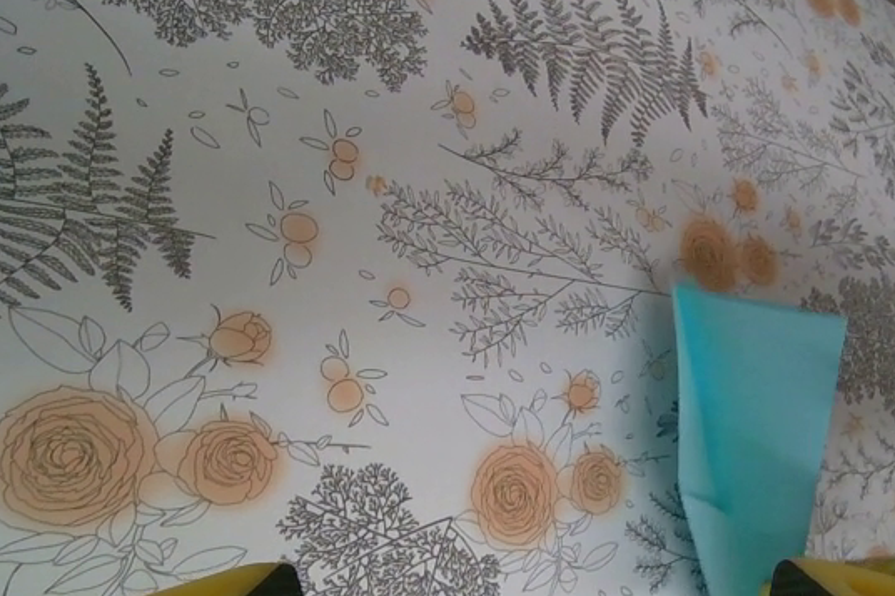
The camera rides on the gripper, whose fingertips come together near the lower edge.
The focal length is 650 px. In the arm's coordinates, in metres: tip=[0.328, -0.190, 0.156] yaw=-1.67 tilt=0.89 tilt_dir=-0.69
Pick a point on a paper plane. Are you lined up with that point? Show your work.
Paper plane: at (745, 436)
Spot straight below the gripper: (285, 554)
Gap right in the image: about 0.193 m
Gap up in the image: about 0.046 m
Image right, in the arm's axes = (cos(yaw), sin(yaw)) = (cos(-1.67), sin(-1.67)) = (-0.099, -0.995)
Image up, in the arm's axes = (-sin(yaw), cos(yaw)) = (0.995, -0.099)
Move = gap right * image right + gap up * image up = 0.193 * (-0.099, -0.995) + 0.046 * (0.995, -0.099) = (0.027, -0.197) m
New position = tip + move = (0.328, -0.190) + (0.027, -0.197) = (0.355, -0.387) m
Distance to move = sqrt(0.027^2 + (-0.197)^2) = 0.199 m
Lined up (within 0.02 m)? 0.199 >= 0.02, so no
